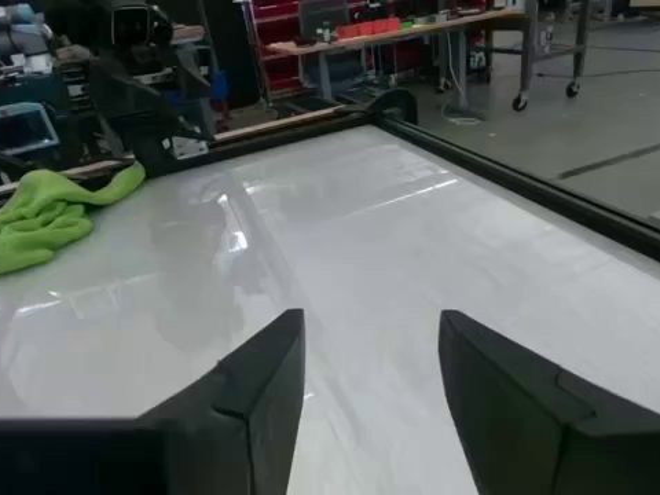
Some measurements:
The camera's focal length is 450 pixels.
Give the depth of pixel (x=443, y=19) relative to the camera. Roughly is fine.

120 inches

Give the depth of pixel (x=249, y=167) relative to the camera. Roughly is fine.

26 inches

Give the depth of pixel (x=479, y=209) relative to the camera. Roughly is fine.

18 inches

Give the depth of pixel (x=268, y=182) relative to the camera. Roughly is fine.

24 inches

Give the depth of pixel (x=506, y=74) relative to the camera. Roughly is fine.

157 inches

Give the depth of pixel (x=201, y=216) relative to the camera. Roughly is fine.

21 inches

